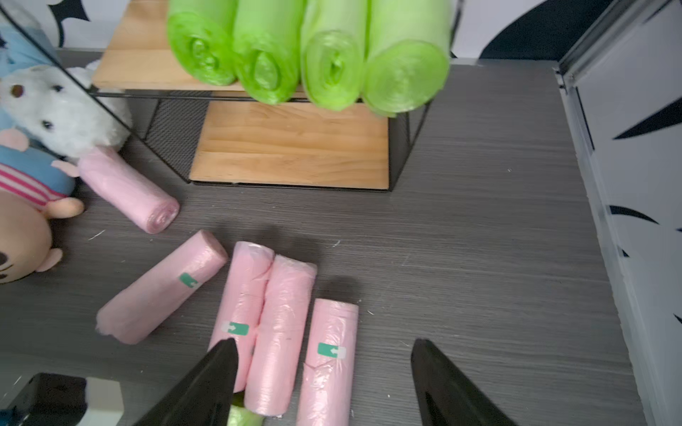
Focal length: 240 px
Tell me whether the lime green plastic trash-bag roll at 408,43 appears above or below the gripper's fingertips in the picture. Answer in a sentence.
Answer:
In the picture, the lime green plastic trash-bag roll at 408,43 is above the gripper's fingertips.
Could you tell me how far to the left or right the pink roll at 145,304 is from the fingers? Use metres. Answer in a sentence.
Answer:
The left-right offset of the pink roll at 145,304 with respect to the end effector is 0.198 m left.
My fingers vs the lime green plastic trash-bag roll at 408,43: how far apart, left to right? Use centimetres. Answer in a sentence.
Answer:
To line the gripper up with the lime green plastic trash-bag roll at 408,43, it needs to move 4.1 cm right.
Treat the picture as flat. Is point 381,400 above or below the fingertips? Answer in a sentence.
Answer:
Point 381,400 appears below the fingertips in the picture.
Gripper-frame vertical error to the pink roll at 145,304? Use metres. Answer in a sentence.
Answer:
The up/down move of the end effector in its own frame that lines it up with the pink roll at 145,304 is 0.107 m down.
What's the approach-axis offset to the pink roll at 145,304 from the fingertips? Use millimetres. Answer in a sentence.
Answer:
To be level with the pink roll at 145,304, the gripper must still advance 126 mm.
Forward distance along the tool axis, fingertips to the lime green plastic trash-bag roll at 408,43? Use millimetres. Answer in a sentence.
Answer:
For the fingertips to be even with the lime green plastic trash-bag roll at 408,43, the arm must advance 88 mm.
